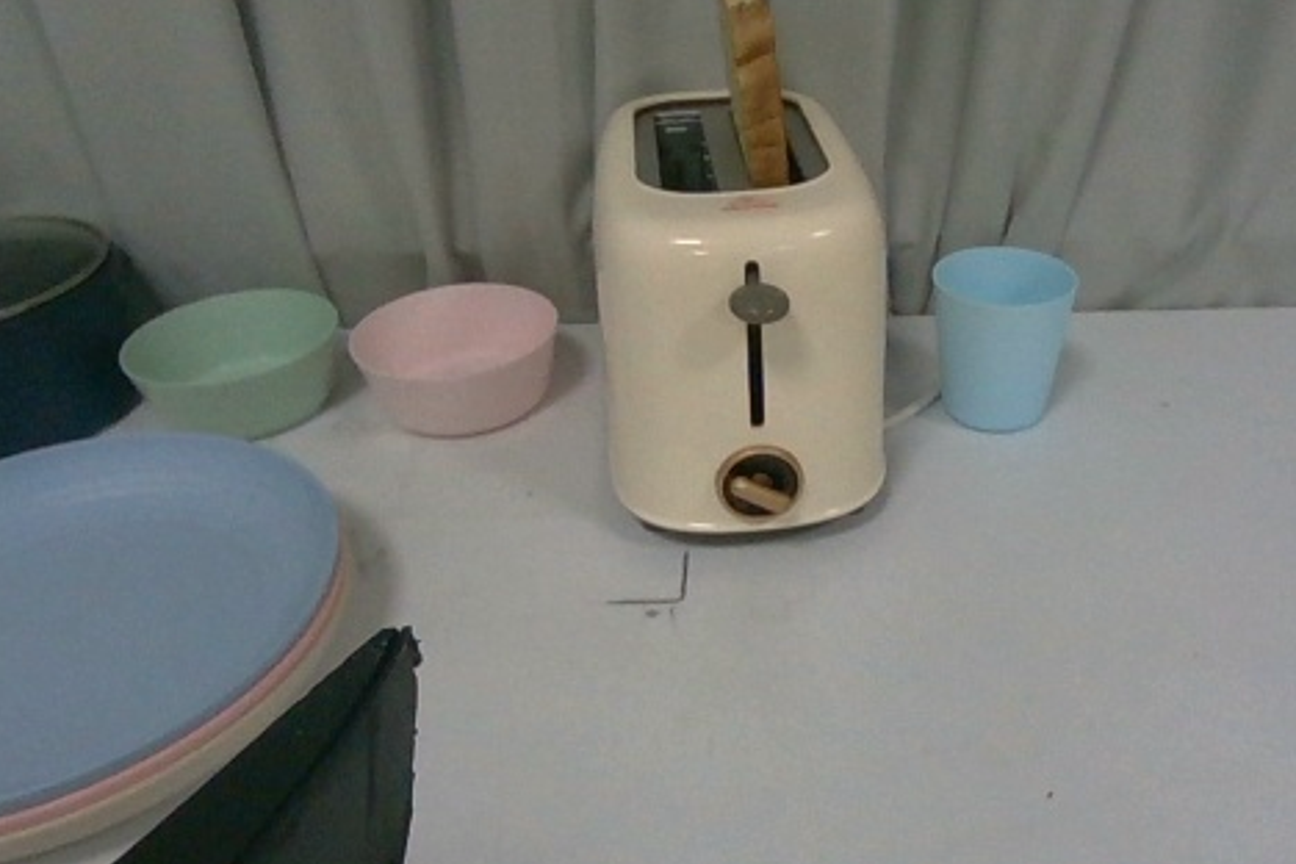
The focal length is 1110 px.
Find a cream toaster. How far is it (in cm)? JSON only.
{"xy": [740, 292], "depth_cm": 43.8}
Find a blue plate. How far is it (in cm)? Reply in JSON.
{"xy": [62, 607], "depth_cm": 48.5}
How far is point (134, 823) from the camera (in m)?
0.393
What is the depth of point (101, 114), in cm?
62.9
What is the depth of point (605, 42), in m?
0.595
